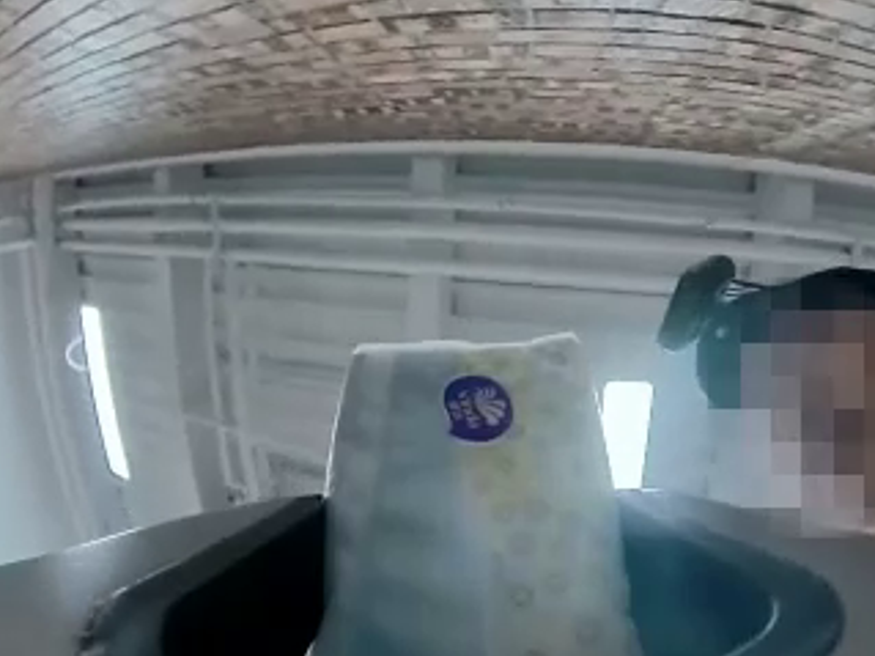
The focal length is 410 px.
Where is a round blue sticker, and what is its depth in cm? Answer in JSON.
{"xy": [478, 404], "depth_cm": 9.6}
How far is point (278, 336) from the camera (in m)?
2.444
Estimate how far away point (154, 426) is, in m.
2.671
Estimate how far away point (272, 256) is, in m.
1.951
